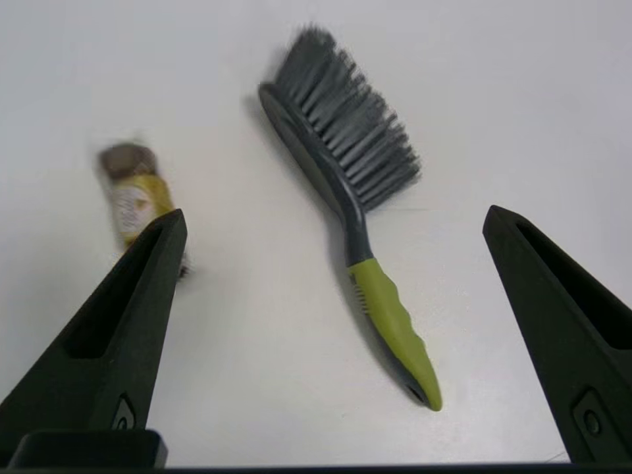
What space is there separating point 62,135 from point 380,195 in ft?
0.892

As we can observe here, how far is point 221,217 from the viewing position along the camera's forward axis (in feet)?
1.135

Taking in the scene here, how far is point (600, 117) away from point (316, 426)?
38.3cm

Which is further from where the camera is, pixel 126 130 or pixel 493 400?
pixel 126 130

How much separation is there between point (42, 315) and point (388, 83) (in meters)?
0.351

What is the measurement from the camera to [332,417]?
30.5 centimetres

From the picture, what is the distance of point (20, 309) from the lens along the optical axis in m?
0.310

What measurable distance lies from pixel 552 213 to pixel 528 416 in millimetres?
171

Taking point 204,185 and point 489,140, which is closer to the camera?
point 204,185

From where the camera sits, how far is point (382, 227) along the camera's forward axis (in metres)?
0.354

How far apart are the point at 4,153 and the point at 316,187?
26.1cm

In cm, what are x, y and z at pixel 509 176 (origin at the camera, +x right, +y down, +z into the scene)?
(17.1, -5.3, 37.9)

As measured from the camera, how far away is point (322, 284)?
0.336 m

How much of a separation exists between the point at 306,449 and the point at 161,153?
0.858 feet

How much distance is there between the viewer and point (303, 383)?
311 millimetres

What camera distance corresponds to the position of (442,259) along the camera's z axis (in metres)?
0.350

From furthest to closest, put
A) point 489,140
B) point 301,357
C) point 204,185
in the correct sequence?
1. point 489,140
2. point 204,185
3. point 301,357

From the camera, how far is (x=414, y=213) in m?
0.361

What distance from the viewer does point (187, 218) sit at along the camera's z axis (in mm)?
342

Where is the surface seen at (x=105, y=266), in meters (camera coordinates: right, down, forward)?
(-0.164, 0.023, 0.326)

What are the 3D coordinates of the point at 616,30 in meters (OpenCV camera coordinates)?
(0.313, -0.215, 0.446)

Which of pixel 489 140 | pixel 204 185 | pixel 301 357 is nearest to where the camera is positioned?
pixel 301 357

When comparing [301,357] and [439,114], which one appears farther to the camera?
[439,114]
